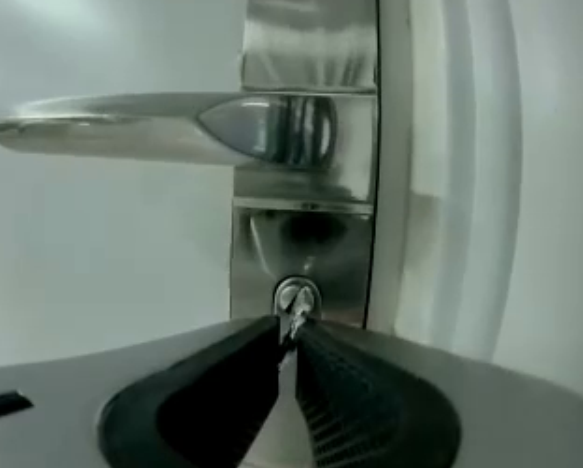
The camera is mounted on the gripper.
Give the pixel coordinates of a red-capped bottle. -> I don't see any red-capped bottle in this image.
Range to the surface at (x=146, y=298)? Measure in cm. Use a full sentence. -> In camera coordinates, the surface at (x=146, y=298) has a depth of 15.6 centimetres.
At which pixel can you see the small metal key, and how far away, in cm? -> (x=288, y=306), 13.5 centimetres
Estimate the distance between the camera and the lever handle located at (x=156, y=133). Measure in cm. Use a full sentence. -> Measured from the camera, the lever handle located at (x=156, y=133) is 7.1 centimetres away.
Find a steel lock plate. Give the pixel, then the depth in cm. -> (x=312, y=6), 11.0 centimetres
Where in the image do you see a white door, and how far from the camera (in cm)? -> (x=62, y=268), 16.2 centimetres
